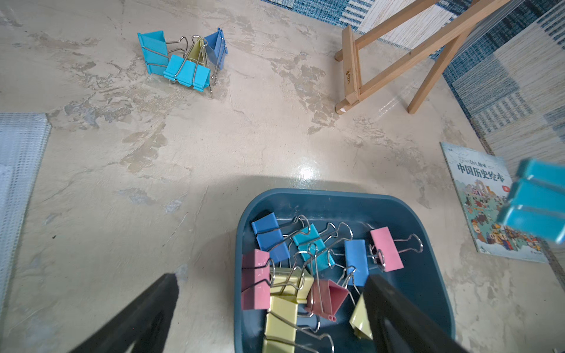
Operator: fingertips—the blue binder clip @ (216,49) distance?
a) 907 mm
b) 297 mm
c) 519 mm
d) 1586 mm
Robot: b
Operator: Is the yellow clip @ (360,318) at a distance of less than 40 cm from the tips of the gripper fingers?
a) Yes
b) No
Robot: a
